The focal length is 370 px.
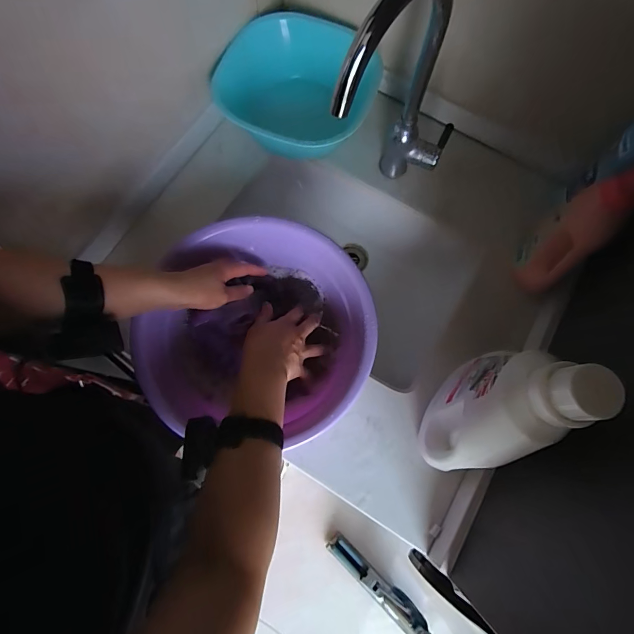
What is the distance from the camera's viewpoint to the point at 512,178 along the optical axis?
70.1 cm

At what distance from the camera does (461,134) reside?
732 millimetres

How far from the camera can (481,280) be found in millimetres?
648

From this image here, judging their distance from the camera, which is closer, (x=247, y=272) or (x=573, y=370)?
(x=573, y=370)

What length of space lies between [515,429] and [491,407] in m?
0.032

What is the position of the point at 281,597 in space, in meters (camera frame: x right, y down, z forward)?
(-0.111, 0.885, 1.167)

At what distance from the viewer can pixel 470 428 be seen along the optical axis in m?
0.419

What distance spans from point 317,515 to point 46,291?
1170 mm

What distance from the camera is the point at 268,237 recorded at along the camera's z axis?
559 millimetres

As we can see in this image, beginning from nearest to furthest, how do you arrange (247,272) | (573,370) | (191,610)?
1. (191,610)
2. (573,370)
3. (247,272)

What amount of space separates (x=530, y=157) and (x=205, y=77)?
0.645 m

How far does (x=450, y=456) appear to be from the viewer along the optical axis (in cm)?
45.4

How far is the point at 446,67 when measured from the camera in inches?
26.75

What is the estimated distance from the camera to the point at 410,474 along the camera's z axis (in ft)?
1.817

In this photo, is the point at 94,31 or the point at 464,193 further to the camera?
the point at 464,193

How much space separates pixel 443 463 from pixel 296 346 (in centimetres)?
24.0

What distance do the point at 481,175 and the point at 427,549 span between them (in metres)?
0.663

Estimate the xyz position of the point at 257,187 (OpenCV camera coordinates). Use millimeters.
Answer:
(-129, -278, 794)

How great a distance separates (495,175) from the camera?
715mm

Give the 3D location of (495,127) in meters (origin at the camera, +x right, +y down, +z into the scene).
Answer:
(0.355, -0.377, 0.735)

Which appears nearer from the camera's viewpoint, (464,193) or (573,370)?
(573,370)

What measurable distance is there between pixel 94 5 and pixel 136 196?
0.817 feet

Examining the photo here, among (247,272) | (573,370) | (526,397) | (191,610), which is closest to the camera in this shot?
(191,610)
